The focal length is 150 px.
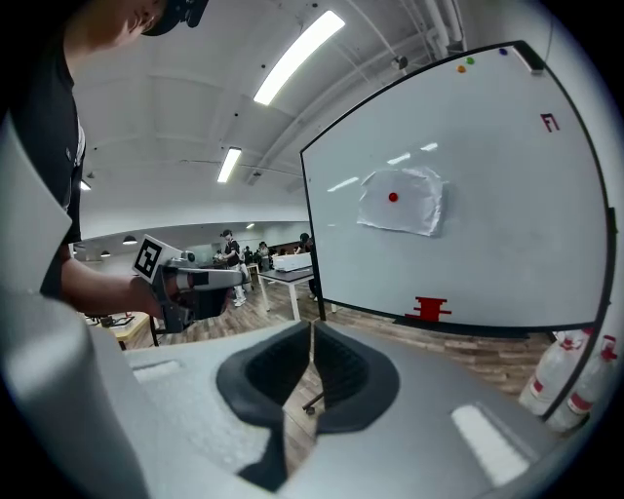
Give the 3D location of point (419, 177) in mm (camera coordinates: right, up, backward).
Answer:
(334, 221, -375)

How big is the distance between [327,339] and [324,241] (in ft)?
2.242

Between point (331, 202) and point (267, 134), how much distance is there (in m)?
3.219

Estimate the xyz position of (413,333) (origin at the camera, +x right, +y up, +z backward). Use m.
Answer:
(1.168, -0.987, -1.368)

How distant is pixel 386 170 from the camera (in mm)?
462

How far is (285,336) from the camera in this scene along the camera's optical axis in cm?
8.6

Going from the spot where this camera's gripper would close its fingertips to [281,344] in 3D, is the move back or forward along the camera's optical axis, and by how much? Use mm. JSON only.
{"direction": "back", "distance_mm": 28}

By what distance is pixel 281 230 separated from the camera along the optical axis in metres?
5.627

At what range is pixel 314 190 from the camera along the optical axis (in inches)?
30.38

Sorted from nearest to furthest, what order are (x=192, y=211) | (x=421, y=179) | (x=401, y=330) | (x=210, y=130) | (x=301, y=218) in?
(x=421, y=179)
(x=401, y=330)
(x=210, y=130)
(x=192, y=211)
(x=301, y=218)

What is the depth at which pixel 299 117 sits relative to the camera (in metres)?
2.266

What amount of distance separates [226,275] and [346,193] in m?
0.570

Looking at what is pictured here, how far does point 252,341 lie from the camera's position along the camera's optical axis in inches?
2.87

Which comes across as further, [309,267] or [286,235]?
[286,235]

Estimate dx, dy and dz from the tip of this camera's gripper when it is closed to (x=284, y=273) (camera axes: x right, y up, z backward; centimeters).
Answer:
(-46.4, -35.9, -228.5)

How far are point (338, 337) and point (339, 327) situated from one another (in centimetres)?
1.3

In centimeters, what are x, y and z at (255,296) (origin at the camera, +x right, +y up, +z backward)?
(-151.4, -128.8, -368.7)

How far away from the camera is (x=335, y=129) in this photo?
0.596 meters

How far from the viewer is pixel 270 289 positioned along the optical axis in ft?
13.760

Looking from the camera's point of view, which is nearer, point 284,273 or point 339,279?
point 339,279

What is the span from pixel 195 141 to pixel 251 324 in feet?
12.735

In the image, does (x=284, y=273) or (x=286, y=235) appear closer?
(x=284, y=273)

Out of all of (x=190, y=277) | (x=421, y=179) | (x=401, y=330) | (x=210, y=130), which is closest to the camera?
(x=190, y=277)

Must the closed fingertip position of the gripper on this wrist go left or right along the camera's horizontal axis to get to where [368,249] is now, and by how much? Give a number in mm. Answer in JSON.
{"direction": "right", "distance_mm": 228}

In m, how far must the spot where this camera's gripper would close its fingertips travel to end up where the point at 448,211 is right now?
0.489

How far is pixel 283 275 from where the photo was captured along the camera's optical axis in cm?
226.0

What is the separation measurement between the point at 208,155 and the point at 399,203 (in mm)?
4248
